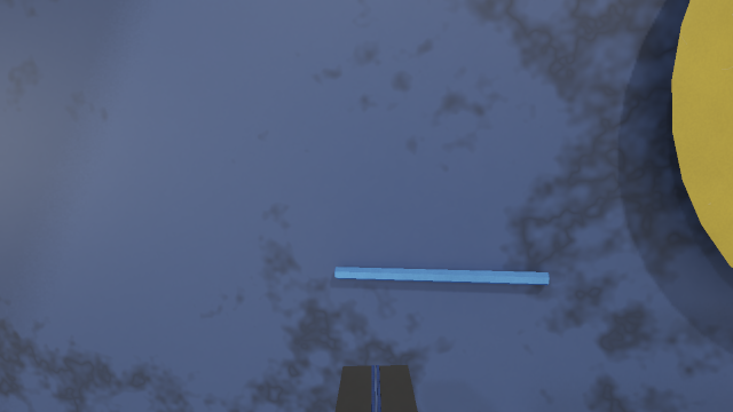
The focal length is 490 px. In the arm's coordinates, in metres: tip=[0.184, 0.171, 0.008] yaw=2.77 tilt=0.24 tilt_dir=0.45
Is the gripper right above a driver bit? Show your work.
Driver bit: at (443, 276)
Going straight down, the gripper lands at: (396, 306)
Offset right in the picture ≈ 0.018 m
Offset up in the picture ≈ 0.015 m
Picture right, in the arm's axes = (cos(yaw), sin(yaw)) = (cos(2.77), sin(2.77)) = (-0.932, 0.363)
Picture up, in the arm's axes = (-sin(yaw), cos(yaw)) = (-0.363, -0.932)
Move = offset right · picture right + offset up · picture up = 0.018 · (-0.932, 0.363) + 0.015 · (-0.363, -0.932) = (-0.022, -0.007) m
Goal = tip + move = (0.184, 0.171) + (-0.022, -0.007) = (0.162, 0.164) m
Length of the move = √((-0.022)² + (-0.007)²) = 0.023 m
Lined up (within 0.02 m)? 0.023 ≥ 0.02, so no
